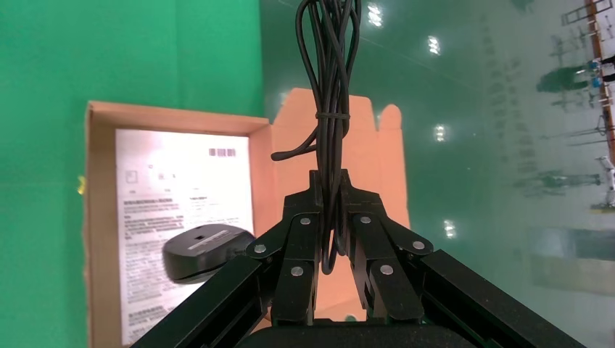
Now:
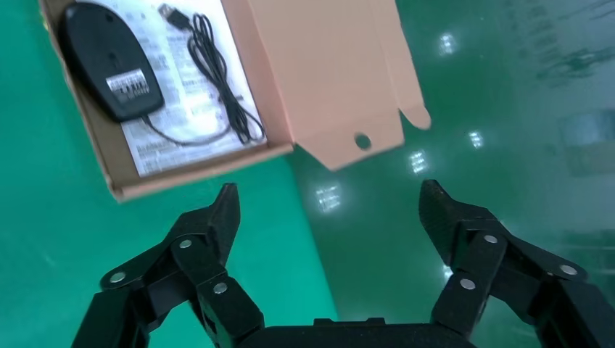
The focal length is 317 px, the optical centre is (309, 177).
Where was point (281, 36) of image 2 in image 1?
hidden
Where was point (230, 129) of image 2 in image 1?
hidden
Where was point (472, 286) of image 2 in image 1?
on the gripper
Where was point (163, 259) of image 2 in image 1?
on the gripper
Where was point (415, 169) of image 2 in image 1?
hidden
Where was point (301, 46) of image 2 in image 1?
hidden
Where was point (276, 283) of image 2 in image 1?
out of view
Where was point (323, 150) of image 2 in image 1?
hidden
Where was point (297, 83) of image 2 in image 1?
hidden
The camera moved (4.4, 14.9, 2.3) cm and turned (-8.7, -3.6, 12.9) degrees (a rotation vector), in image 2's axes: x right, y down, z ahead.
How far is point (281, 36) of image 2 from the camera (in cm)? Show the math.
Match in image 1: hidden, so can't triangulate
Estimated depth ~ 35.9 cm
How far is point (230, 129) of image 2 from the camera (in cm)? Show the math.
Match in image 1: hidden, so can't triangulate
Estimated depth ~ 36.8 cm
